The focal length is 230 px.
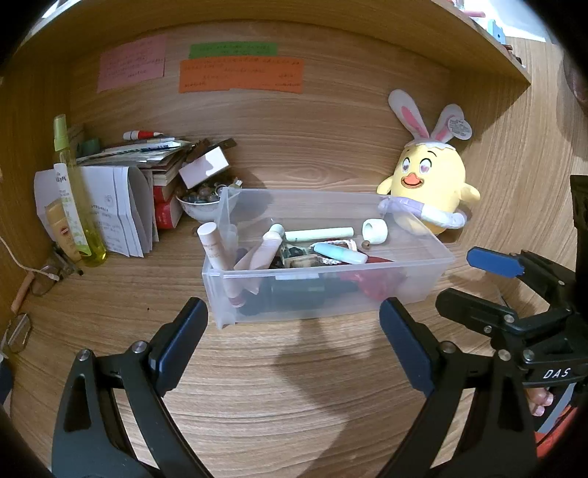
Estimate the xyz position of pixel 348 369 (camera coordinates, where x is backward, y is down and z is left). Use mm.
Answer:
(-178, 120, -50)

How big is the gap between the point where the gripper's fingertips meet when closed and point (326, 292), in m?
0.072

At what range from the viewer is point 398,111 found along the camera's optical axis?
13.71 inches

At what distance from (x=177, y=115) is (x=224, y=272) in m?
0.311

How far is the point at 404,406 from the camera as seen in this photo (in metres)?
0.141

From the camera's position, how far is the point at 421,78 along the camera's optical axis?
0.316m

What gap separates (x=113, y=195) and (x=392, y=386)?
36.7 cm

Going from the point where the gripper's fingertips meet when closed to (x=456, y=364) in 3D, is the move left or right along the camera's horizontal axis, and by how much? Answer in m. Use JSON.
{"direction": "right", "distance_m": 0.057}

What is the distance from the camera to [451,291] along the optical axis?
0.105 metres

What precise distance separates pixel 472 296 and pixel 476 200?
26.1 centimetres

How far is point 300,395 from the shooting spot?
15.5 centimetres

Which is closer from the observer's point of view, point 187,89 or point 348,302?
point 348,302

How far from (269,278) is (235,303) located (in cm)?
4.3

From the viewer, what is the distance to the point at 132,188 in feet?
0.720

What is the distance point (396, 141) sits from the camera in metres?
0.399

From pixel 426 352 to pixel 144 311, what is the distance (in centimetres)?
25.6

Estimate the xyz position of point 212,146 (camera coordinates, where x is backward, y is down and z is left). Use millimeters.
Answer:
(-305, -138, 123)

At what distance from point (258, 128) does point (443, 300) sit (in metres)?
0.363

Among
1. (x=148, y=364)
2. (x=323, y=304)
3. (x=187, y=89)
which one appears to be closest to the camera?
(x=148, y=364)

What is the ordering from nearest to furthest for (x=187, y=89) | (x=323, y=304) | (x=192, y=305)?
(x=192, y=305) < (x=323, y=304) < (x=187, y=89)

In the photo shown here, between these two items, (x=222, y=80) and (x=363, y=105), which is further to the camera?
(x=363, y=105)

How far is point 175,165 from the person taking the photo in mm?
290

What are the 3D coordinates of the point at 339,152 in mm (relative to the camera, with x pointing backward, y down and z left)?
(-401, -162, -86)

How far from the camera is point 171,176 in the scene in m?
0.283

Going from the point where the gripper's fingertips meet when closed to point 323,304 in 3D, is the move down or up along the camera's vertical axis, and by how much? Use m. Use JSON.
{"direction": "down", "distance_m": 0.028}

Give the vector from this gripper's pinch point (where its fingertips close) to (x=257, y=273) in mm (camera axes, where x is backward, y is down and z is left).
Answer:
(-36, -8, 27)
